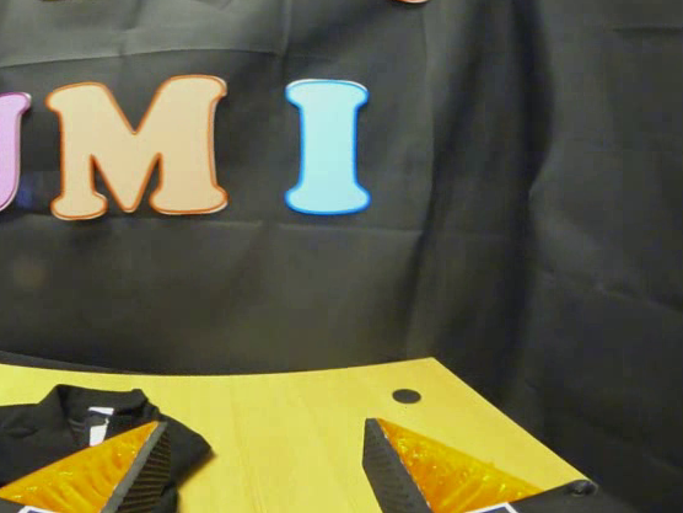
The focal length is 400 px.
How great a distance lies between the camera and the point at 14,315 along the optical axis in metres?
0.62

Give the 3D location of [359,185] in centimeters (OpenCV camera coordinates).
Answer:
(3.8, -15.6, 77.1)

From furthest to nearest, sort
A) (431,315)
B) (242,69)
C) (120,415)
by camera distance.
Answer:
(431,315), (242,69), (120,415)

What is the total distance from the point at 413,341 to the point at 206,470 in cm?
54.0

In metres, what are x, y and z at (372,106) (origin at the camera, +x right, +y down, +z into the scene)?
(0.074, -0.338, 0.763)

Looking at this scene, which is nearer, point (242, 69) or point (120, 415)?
point (120, 415)

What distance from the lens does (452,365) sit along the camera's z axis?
0.89 meters

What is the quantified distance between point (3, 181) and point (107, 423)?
580 mm

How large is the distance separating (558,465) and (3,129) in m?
1.17

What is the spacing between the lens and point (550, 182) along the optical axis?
92.2cm

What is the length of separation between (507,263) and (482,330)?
182 mm

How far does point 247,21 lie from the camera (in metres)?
0.68

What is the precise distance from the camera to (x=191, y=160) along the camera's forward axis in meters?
0.69

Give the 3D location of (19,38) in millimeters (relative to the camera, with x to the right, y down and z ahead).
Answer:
(-634, -552, 529)

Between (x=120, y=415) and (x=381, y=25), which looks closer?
(x=120, y=415)

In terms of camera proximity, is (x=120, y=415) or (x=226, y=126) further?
(x=226, y=126)

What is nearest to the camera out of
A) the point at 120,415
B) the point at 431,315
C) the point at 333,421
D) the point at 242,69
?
the point at 120,415

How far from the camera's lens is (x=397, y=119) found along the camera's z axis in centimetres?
77.7

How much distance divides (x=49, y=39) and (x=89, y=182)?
1.294ft

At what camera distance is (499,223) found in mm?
864

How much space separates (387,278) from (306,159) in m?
0.30

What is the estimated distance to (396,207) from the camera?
787mm

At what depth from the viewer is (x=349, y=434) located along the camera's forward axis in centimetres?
53.4
